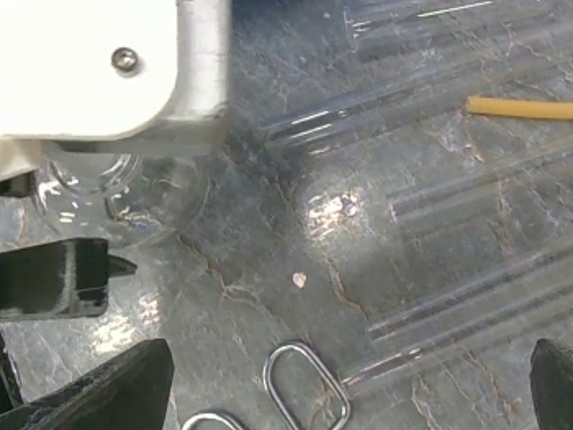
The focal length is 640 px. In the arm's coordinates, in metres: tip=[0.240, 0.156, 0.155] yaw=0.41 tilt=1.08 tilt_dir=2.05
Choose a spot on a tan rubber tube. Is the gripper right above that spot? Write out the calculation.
Tan rubber tube: at (521, 108)
Going straight down, the gripper lands at: (392, 385)
Offset right in the image ≈ 0.064 m
Offset up in the image ≈ 0.126 m
Image right, in the arm's axes = (cos(yaw), sin(yaw)) = (cos(0.41), sin(0.41)) = (0.917, 0.399)
Image up, in the arm's axes = (-sin(yaw), cos(yaw)) = (-0.399, 0.917)
Move = offset right × image right + offset up × image up = 0.064 × (0.917, 0.399) + 0.126 × (-0.399, 0.917) = (0.008, 0.141) m
Target = tip + move = (0.240, 0.156) + (0.008, 0.141) = (0.248, 0.297) m
Distance to move = √(0.008² + 0.141²) = 0.141 m
Lined up (within 0.02 m)? 0.141 ≥ 0.02, so no
